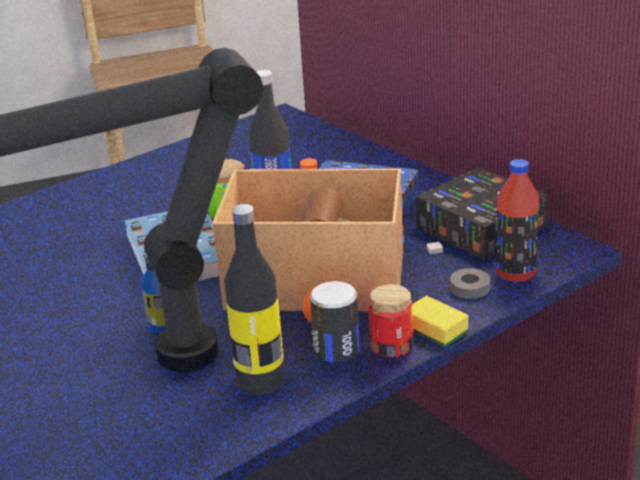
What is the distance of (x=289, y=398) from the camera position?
5.479ft

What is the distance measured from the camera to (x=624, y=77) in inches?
75.95

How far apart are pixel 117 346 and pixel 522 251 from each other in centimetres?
70.3

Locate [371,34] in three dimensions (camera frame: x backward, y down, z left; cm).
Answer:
(-244.2, -45.5, -11.4)

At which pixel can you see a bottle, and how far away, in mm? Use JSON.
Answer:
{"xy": [253, 311], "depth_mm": 1607}

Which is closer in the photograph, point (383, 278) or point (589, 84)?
point (383, 278)

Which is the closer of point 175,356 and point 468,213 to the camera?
point 175,356

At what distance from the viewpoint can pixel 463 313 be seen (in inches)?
70.11

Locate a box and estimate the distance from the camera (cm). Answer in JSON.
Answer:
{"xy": [468, 211], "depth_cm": 200.8}

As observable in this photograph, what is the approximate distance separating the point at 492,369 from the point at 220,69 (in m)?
1.234

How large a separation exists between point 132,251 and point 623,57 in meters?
0.963

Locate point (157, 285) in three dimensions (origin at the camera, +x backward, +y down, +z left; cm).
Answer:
(-180.2, 7.4, 26.6)

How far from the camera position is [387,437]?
271.7 centimetres

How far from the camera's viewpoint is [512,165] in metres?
1.840

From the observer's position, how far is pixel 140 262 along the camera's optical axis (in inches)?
80.05

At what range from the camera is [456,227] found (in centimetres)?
201.4

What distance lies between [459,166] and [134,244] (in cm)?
73.5

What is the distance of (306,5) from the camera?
2.596 m

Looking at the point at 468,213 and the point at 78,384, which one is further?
the point at 468,213
